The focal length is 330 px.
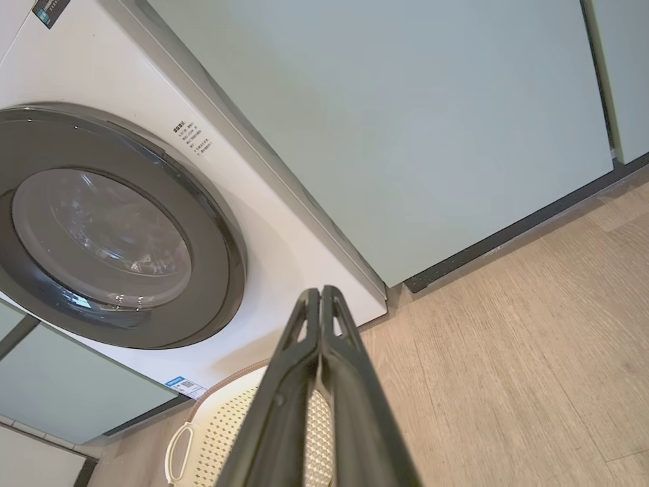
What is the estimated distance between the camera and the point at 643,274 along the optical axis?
1.571 ft

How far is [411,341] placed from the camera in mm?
644

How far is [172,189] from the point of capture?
1.524 ft

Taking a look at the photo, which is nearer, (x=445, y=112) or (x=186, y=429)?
(x=445, y=112)

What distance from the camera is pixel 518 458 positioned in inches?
16.72

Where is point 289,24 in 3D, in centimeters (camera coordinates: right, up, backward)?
(-4.1, 25.8, -38.2)

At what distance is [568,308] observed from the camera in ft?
1.680

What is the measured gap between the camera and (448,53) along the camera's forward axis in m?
0.412

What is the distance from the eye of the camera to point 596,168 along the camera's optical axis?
0.523 meters

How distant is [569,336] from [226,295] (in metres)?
0.552

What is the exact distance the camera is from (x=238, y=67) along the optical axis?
40.5 cm

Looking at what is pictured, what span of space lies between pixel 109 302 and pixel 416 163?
646mm

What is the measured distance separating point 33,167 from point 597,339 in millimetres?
854

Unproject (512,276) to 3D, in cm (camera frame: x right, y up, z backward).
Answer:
(34.7, -6.3, -60.8)

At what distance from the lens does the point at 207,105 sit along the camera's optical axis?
428 millimetres

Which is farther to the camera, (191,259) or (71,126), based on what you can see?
(191,259)

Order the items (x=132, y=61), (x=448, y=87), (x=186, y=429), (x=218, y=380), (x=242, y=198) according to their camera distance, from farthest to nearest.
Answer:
(x=218, y=380), (x=186, y=429), (x=242, y=198), (x=448, y=87), (x=132, y=61)

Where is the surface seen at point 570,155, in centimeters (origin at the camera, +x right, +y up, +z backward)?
(38.3, 13.7, -50.7)

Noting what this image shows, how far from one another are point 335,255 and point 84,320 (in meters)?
0.531

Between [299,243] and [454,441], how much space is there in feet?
1.268

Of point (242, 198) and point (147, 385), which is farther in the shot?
point (147, 385)

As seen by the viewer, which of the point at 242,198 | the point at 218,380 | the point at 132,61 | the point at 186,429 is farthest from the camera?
the point at 218,380

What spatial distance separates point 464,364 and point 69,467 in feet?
4.373
